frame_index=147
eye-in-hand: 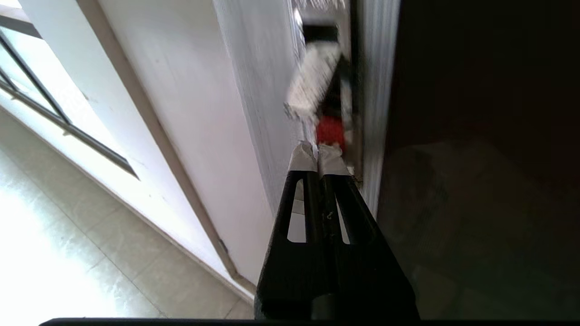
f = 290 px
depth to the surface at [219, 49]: 0.43 m
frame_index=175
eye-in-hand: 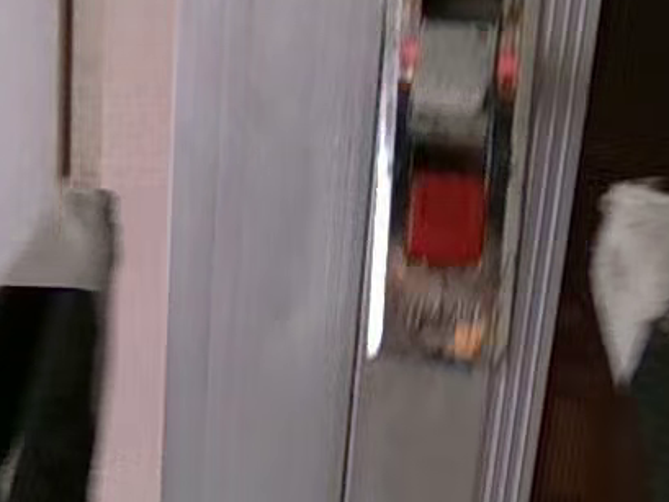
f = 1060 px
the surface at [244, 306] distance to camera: 0.19 m
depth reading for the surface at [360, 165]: 0.18 m
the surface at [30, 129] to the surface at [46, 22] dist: 0.04 m
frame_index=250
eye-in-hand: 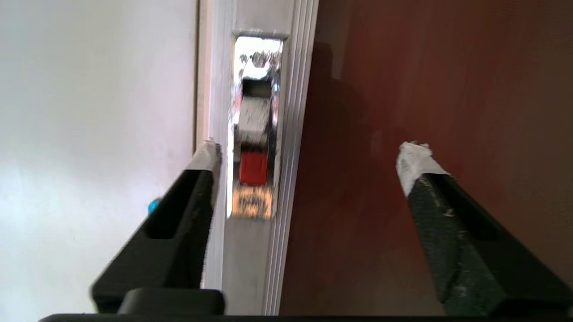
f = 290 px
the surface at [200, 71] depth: 0.44 m
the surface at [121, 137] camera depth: 0.47 m
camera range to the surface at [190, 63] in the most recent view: 0.43 m
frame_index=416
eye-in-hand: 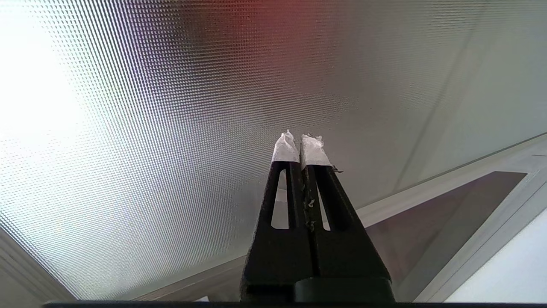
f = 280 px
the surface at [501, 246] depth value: 0.52 m
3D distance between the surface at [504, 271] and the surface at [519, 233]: 0.08 m
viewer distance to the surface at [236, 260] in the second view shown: 0.19 m
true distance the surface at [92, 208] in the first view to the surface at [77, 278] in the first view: 0.54 m
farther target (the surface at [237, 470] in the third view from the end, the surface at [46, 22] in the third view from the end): the surface at [46, 22] in the third view from the end
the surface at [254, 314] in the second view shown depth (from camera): 0.19 m
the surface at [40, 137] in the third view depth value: 0.49 m
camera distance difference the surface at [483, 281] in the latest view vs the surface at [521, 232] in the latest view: 0.07 m
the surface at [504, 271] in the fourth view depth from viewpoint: 0.50 m
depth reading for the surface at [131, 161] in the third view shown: 0.48 m
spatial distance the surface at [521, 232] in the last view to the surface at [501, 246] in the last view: 0.06 m
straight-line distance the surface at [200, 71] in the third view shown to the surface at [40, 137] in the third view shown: 0.31 m
